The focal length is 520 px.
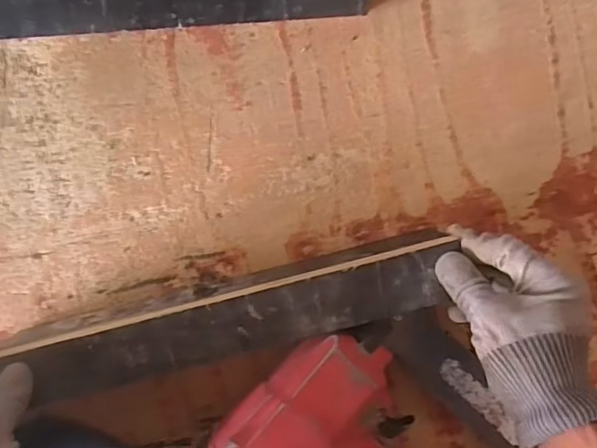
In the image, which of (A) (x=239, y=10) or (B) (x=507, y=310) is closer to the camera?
(B) (x=507, y=310)

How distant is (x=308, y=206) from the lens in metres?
0.467

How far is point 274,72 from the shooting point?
1.508 feet

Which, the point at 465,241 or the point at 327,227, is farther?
the point at 327,227

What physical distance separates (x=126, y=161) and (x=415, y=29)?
28.4 centimetres

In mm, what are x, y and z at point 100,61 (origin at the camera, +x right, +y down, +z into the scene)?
(-179, -147, 450)

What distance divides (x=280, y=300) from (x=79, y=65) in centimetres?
27.6

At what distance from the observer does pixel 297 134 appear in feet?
1.528

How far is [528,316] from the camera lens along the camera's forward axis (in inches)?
14.05

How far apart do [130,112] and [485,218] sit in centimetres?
32.8

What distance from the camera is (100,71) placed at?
1.477ft

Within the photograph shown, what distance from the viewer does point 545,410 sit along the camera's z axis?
0.338 meters

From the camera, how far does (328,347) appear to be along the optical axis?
0.417 m

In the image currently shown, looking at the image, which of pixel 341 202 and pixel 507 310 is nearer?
pixel 507 310

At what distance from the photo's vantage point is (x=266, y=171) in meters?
0.464

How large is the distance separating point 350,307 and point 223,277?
0.119 m

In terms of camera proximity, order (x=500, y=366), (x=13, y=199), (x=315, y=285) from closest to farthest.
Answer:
(x=500, y=366) → (x=315, y=285) → (x=13, y=199)

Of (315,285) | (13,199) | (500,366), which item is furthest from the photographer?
(13,199)

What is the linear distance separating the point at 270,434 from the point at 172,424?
0.396 feet

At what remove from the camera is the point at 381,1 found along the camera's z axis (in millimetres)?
463

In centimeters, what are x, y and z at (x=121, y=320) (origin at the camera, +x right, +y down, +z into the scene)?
(-13.9, 7.5, 40.2)

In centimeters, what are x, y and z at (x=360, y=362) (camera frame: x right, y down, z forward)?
(4.7, 10.8, 42.5)

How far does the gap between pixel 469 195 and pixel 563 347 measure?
166 millimetres
